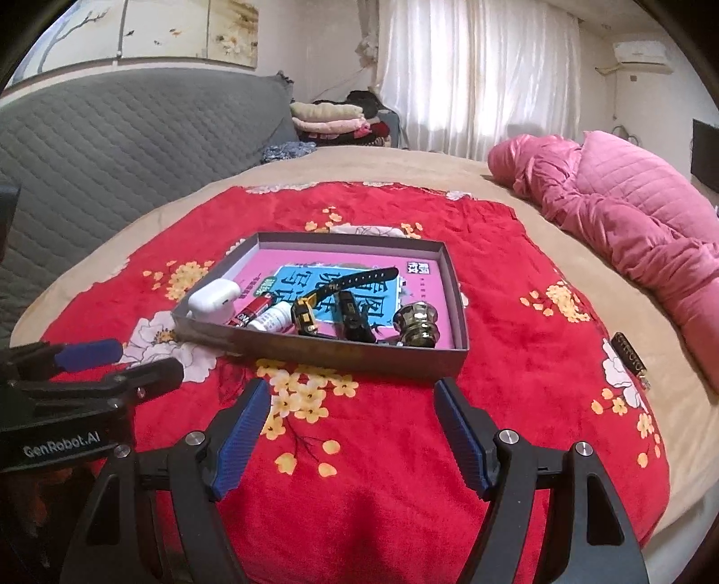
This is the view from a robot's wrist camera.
> Quick one: depth of the shiny metal knob?
Around 23.3 cm.
> Find a white earbud case. Give the pixel, then the depth in cm.
(x=213, y=298), 26.6 cm
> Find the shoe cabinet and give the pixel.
I can't spot any shoe cabinet.
> Farther one, the spot at (x=392, y=130) or the spot at (x=370, y=203)?
The spot at (x=392, y=130) sits farther back.
> Find a shallow grey box. Give the pixel, then the depth in cm.
(x=314, y=350), 23.9 cm
